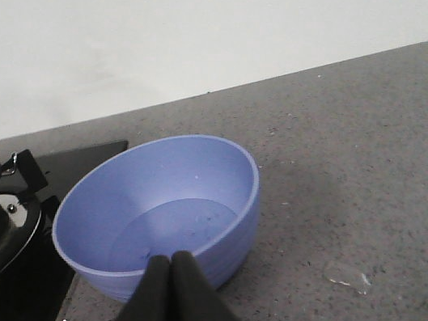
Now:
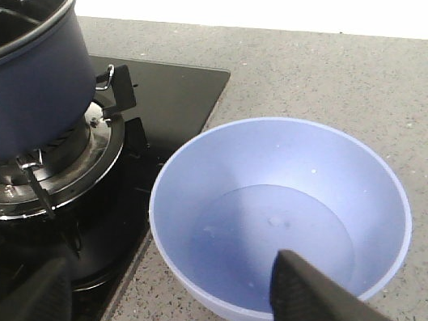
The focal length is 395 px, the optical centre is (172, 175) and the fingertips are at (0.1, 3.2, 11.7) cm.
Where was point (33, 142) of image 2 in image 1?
out of view
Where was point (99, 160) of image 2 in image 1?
[18, 235]
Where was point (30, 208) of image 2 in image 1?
out of view
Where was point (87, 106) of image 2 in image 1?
out of view
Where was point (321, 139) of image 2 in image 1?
[190, 147]
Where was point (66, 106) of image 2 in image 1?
out of view
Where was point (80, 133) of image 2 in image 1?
out of view
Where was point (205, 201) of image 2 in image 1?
[116, 231]
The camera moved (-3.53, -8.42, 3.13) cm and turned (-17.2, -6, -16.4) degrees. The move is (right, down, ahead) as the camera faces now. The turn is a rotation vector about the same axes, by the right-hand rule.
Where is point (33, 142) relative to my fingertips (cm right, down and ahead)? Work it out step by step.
In image 1: out of view, so can't triangulate
Estimated depth ≈ 29.9 cm
Right of the camera ≈ -10.4 cm
Down from the camera ≈ -2.4 cm
Offset = (right, down, depth) - fingertips = (-10.4, -2.4, 29.9) - (0.1, 3.2, 11.7) = (-10.5, -5.6, 18.2) cm
Between the fingers? no
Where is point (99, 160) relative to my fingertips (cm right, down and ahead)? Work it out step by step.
In image 1: (18, 235)
Lens distortion: small
Corrected for the turn = (18, 235) rotated by (17.2, 6, 16.4) degrees = (68, 78)
Disparity in y = 78 - 160 = -82 px
Pixels from centre = 78 - 175 = -97 px
Depth = (focal length × move down - pixels from centre × move ahead) / disparity = (395 × (-8.42) - (-97) × 3.13) / (-82) = (-3325.9 - (-303.61)) / (-82) = -3022.29 / (-82) = 36.9 cm
Right of the camera = (x - centre x) × depth / focal length = (99 - 172) × 36.9 / 395 = -6.8 cm
Down from the camera = (y - centre y) × depth / focal length = (160 - 175) × 36.9 / 395 = -1.4 cm
Offset = (right, down, depth) - fingertips = (-6.8, -1.4, 36.9) - (0.1, 3.2, 11.7) = (-6.9, -4.6, 25.2) cm
Between the fingers? no
